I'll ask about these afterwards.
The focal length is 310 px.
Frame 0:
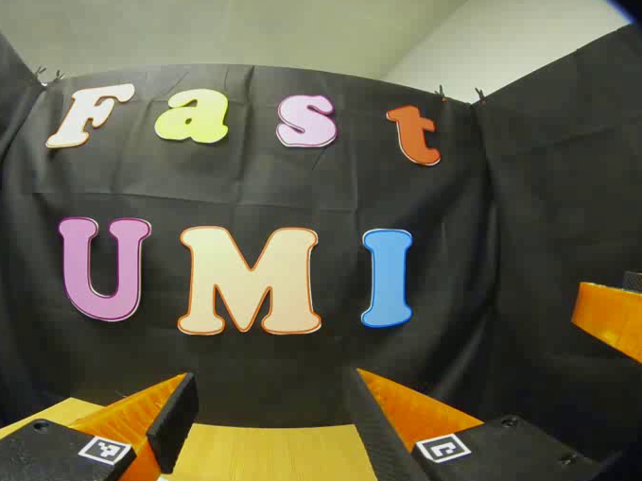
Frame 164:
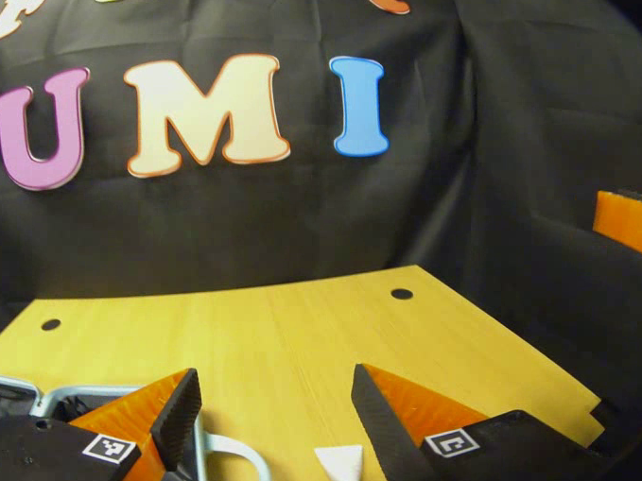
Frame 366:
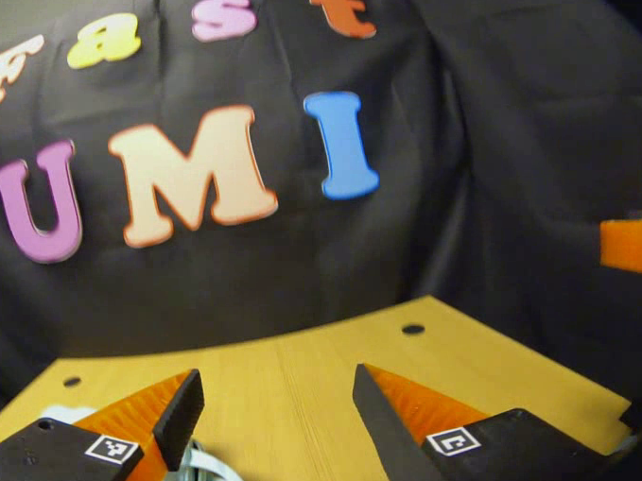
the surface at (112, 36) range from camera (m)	0.46
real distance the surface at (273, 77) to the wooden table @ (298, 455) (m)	0.85
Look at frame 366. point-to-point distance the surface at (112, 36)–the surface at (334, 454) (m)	1.10
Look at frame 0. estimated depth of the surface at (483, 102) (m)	1.08
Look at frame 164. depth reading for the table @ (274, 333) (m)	0.55
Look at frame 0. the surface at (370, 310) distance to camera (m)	0.77
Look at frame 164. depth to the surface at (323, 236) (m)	0.80
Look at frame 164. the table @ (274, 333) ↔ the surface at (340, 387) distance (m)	0.19
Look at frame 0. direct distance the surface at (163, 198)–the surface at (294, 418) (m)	0.76
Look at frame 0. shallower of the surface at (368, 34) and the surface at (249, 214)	surface at (249, 214)
